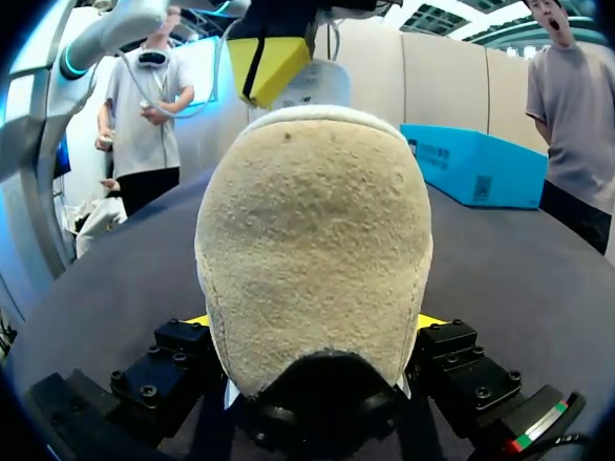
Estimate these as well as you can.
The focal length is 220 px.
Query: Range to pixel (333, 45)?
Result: 117.6 cm
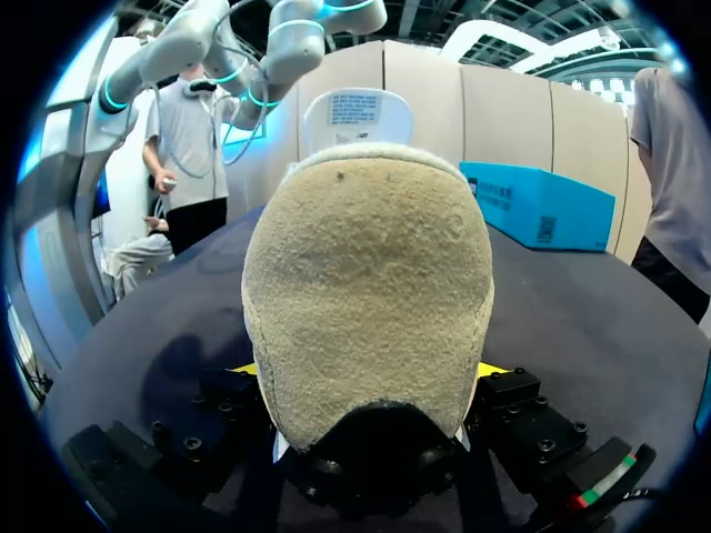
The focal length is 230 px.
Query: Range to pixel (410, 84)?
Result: 124.3 cm
